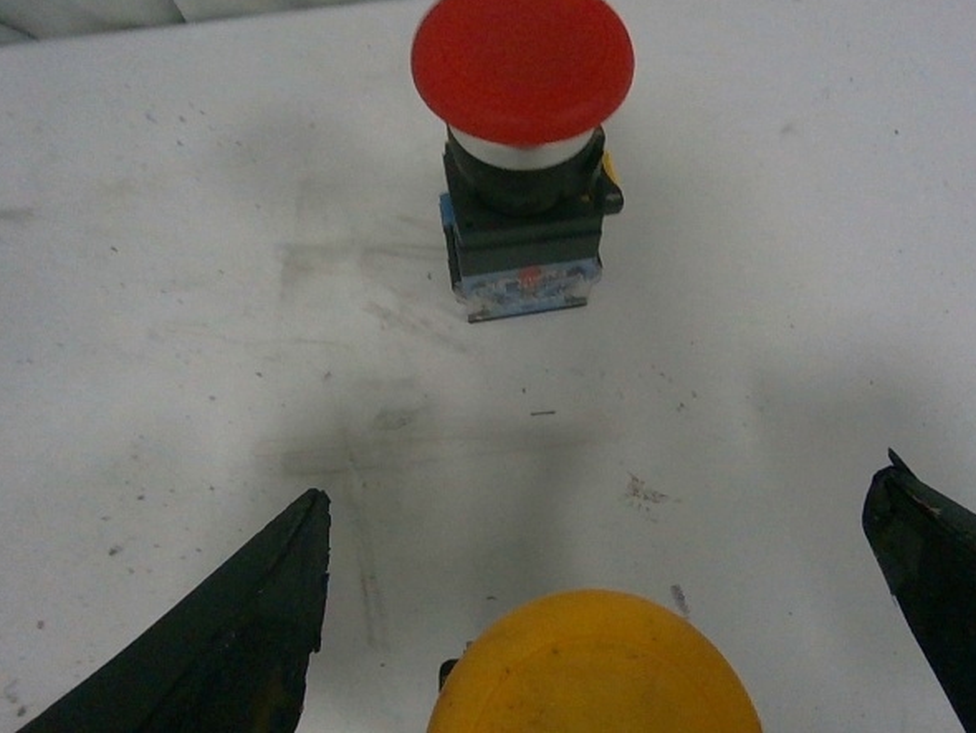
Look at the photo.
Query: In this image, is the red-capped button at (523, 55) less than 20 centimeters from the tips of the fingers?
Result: Yes
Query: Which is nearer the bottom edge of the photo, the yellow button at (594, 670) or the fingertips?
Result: The yellow button at (594, 670) is nearer the bottom of the photo than the fingertips.
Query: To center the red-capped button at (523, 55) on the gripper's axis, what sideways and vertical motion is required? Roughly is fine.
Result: It's 1 centimeter to the left and 6 centimeters up.
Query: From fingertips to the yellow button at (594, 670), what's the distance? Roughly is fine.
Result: The yellow button at (594, 670) is 3 centimeters away.
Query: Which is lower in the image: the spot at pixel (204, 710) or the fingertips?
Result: In the image, the spot at pixel (204, 710) appears lower than the fingertips.
